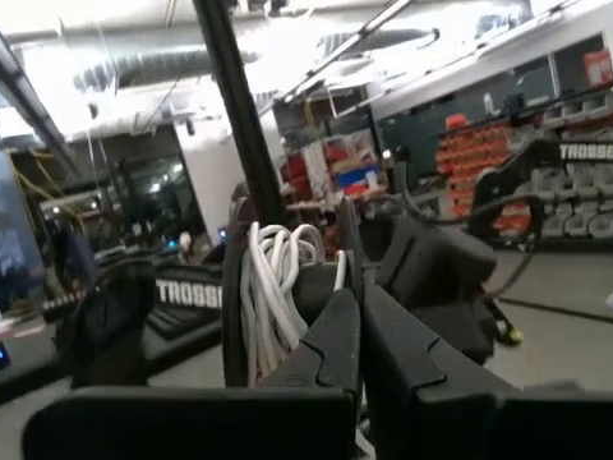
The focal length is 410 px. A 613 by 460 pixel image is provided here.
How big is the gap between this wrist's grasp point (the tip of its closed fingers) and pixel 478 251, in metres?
0.21

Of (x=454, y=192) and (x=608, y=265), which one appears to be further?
(x=454, y=192)

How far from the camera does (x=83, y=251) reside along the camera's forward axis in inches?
54.20

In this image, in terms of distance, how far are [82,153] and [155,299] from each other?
5227 millimetres

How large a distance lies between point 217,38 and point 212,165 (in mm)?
4769

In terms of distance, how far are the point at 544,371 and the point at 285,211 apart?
6.054ft

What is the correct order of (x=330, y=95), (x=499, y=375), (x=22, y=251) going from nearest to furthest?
(x=22, y=251) < (x=499, y=375) < (x=330, y=95)

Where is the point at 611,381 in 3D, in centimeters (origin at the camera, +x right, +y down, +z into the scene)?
(128.4, 63.8, 167.1)

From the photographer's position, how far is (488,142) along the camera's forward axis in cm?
351.0

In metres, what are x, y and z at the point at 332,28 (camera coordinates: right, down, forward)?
(0.286, -2.177, 4.478)

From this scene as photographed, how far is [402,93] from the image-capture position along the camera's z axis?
18.101 ft

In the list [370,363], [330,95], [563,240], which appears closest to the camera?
[370,363]

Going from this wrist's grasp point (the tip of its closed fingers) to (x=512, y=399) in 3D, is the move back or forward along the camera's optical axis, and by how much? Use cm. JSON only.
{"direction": "back", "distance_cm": 7.5}

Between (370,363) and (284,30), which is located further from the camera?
(284,30)

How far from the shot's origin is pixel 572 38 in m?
4.40

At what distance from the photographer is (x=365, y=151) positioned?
5521 millimetres

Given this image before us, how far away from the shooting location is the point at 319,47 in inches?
187.87

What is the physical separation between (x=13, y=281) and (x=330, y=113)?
490.4 cm

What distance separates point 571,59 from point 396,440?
5562 millimetres

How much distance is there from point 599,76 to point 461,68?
2.48 meters

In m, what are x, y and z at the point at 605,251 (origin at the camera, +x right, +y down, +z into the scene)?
(2.221, 0.156, 2.956)

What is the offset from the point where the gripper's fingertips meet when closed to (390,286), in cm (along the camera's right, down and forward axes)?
(4.8, 2.2, 19.7)

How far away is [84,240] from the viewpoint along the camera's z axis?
139.5cm

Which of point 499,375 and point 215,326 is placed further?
point 499,375

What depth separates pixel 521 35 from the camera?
4.74 metres

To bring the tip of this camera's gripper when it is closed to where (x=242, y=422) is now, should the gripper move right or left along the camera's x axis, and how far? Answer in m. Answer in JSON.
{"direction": "left", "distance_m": 0.020}

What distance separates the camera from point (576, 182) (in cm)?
303.0
